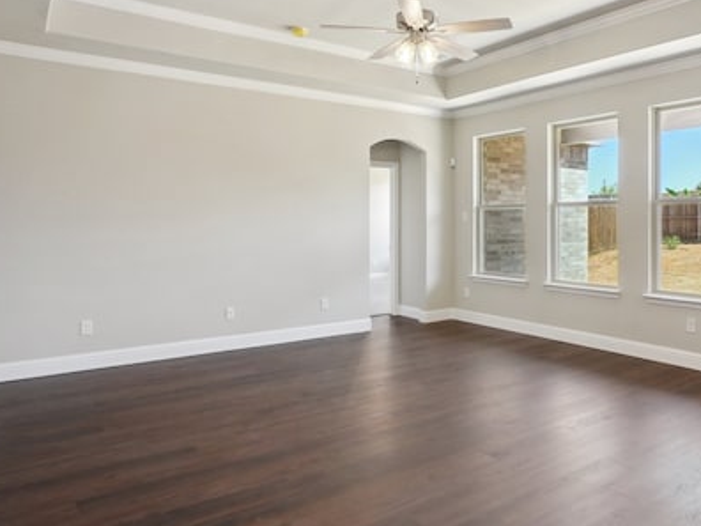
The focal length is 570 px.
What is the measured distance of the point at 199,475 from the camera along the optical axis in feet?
10.4

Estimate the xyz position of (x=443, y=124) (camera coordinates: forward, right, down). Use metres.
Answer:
(7.26, 1.23, -1.81)

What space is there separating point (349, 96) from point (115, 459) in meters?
4.35

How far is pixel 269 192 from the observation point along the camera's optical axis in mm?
6093

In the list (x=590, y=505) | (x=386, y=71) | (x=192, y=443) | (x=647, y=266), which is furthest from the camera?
(x=386, y=71)

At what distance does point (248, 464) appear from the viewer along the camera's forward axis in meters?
3.27

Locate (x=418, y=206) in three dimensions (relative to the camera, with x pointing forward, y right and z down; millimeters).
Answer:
(7392, 912, -751)

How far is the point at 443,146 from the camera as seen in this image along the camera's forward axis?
7.29 metres

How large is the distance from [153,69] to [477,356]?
401 cm

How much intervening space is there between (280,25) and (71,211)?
7.89 ft

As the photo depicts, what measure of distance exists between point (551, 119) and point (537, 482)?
4271 mm

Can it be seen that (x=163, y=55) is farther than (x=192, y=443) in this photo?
Yes

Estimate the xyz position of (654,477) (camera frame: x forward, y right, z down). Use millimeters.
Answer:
(2803, 1551, 1092)

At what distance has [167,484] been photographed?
3092 mm

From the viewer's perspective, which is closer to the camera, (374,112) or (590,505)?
(590,505)

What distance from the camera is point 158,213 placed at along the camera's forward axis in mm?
5577

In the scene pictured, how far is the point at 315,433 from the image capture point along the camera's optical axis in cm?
367

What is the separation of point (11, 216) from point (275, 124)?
2.43 m

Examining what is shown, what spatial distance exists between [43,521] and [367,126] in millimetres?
4951

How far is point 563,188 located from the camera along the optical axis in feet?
19.8

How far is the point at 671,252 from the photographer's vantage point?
4.93m

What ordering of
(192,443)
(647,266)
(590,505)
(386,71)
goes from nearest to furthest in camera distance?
(590,505) → (192,443) → (647,266) → (386,71)

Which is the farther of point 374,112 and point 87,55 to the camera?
point 374,112
